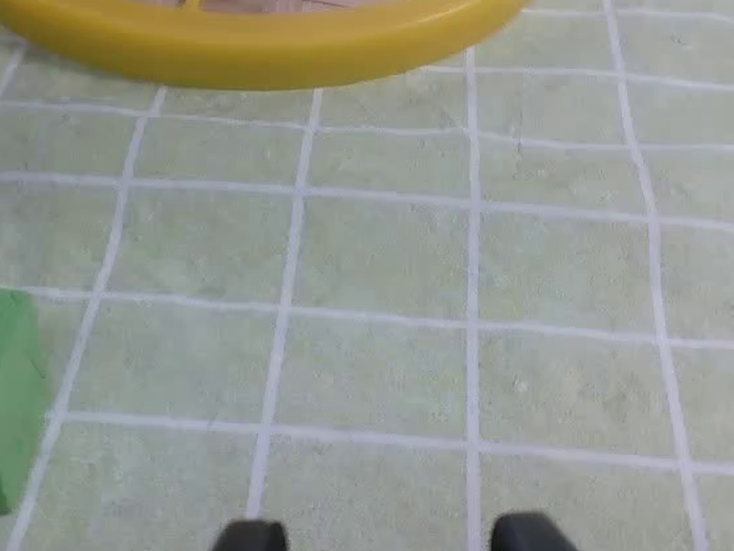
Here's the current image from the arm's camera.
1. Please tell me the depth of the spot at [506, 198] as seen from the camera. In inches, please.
13.8in
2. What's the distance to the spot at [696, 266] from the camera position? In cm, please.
33.1cm
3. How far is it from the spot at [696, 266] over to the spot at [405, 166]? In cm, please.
8.9cm
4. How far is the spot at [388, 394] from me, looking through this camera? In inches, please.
11.5in
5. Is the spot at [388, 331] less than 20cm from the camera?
no
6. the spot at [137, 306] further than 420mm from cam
no
